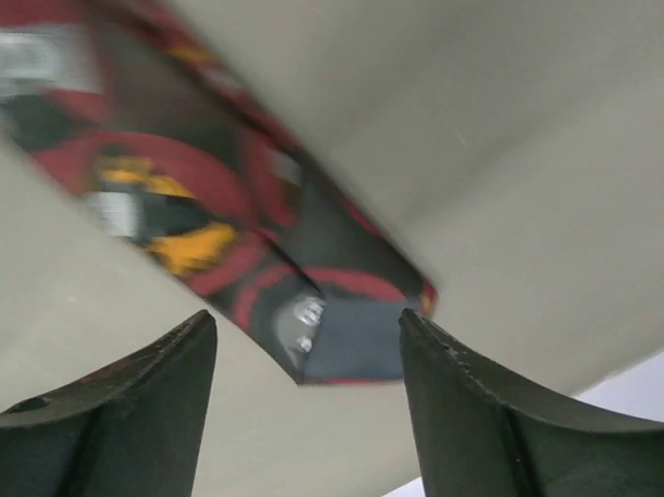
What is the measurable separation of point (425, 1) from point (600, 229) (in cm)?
12.2

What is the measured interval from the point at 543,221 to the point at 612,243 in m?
0.037

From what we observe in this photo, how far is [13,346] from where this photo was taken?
0.663 ft

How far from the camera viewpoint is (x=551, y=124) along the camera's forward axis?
0.551 feet

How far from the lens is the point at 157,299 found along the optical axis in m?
0.195

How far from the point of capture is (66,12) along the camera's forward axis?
4.94 inches

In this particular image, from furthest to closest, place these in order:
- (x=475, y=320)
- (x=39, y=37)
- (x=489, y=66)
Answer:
1. (x=475, y=320)
2. (x=489, y=66)
3. (x=39, y=37)

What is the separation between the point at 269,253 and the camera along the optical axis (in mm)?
177

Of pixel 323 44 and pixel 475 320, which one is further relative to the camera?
pixel 475 320

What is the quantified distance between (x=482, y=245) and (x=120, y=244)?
0.494 feet

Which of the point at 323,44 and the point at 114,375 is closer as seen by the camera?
the point at 114,375

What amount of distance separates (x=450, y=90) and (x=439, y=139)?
0.018 meters

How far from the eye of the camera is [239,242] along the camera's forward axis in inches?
6.75

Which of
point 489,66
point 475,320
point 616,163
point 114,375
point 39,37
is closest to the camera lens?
point 114,375

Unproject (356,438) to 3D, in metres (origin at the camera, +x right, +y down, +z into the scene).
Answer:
(0.014, 0.111, 0.260)

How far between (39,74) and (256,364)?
149mm

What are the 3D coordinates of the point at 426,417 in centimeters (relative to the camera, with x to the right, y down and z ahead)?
(2.4, 4.4, 11.6)

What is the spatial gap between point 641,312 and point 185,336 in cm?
22.0

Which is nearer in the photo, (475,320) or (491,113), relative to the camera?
(491,113)

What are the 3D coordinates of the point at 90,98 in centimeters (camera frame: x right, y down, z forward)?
(-7.7, -4.8, 14.1)

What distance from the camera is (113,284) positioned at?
18.9 centimetres

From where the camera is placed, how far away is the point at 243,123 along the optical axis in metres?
0.150

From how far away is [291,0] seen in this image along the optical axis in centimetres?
13.9
